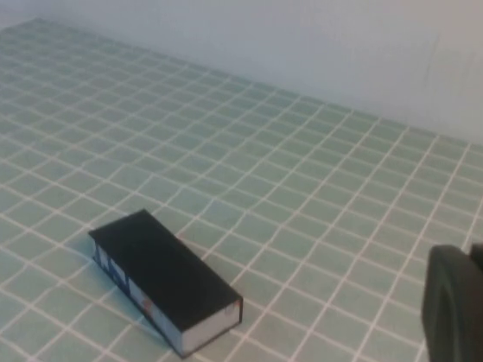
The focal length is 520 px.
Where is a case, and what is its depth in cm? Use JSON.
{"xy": [164, 278], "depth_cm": 51.1}
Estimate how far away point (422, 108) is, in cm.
82.9
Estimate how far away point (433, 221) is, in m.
0.679
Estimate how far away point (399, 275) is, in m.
0.593
